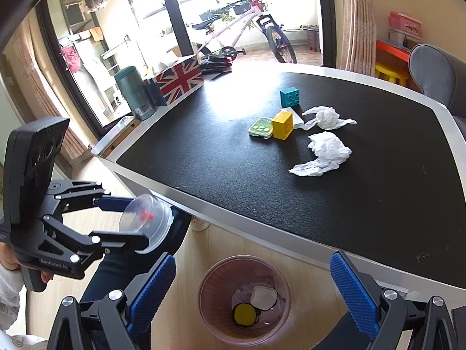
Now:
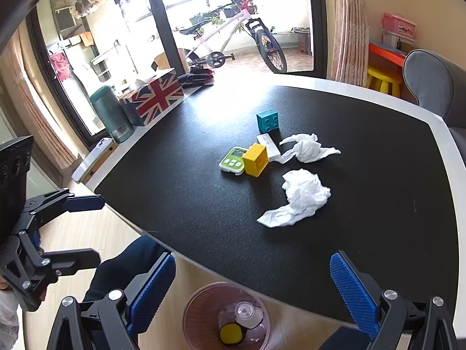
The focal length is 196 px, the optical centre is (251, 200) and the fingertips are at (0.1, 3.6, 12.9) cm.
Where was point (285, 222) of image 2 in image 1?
[314, 172]
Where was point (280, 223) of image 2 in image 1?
[310, 173]
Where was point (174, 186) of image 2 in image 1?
[204, 149]
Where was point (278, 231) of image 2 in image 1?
[308, 181]
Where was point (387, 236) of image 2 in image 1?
[403, 190]
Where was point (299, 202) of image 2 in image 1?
[326, 154]
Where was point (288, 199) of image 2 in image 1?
[316, 152]
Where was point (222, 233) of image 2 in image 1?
[255, 183]
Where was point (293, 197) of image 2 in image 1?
[321, 150]
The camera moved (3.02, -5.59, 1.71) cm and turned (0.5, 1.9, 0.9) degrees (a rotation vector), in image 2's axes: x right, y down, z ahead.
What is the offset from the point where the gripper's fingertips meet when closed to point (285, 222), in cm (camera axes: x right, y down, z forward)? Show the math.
In image 1: (314, 172)
Lens distortion: small
Without the rotation = (314, 172) rotated by (-0.5, -1.9, -0.9) degrees = (306, 173)
Disparity in y = 173 - 222 = -49 px
Pixels from centre = 173 - 200 = -27 px
Depth = (focal length · move down - pixels from centre · move ahead) / disparity = (196 · (-5.59) - (-27) · 1.71) / (-49) = (-1095.64 - (-46.17)) / (-49) = -1049.47 / (-49) = 21.4 cm
Right of the camera = (x - centre x) · depth / focal length = (285 - 251) · 21.4 / 196 = 3.7 cm
Down from the camera = (y - centre y) · depth / focal length = (222 - 200) · 21.4 / 196 = 2.4 cm
Offset = (right, down, depth) - fingertips = (3.7, 2.4, 21.4) - (0.1, 3.6, 12.9) = (3.6, -1.2, 8.5) cm
Is that point where the fingertips would close? no
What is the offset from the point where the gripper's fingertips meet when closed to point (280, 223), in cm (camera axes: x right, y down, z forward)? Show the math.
In image 1: (310, 173)
Lens distortion: small
Without the rotation = (310, 173) rotated by (-0.5, -1.9, -0.9) degrees = (303, 174)
Disparity in y = 174 - 223 = -49 px
Pixels from centre = 174 - 200 = -26 px
Depth = (focal length · move down - pixels from centre · move ahead) / disparity = (196 · (-5.59) - (-26) · 1.71) / (-49) = (-1095.64 - (-44.46)) / (-49) = -1051.18 / (-49) = 21.5 cm
Right of the camera = (x - centre x) · depth / focal length = (280 - 251) · 21.5 / 196 = 3.2 cm
Down from the camera = (y - centre y) · depth / focal length = (223 - 200) · 21.5 / 196 = 2.5 cm
Offset = (right, down, depth) - fingertips = (3.2, 2.5, 21.5) - (0.1, 3.6, 12.9) = (3.1, -1.1, 8.6) cm
Is that point where the fingertips would close? no
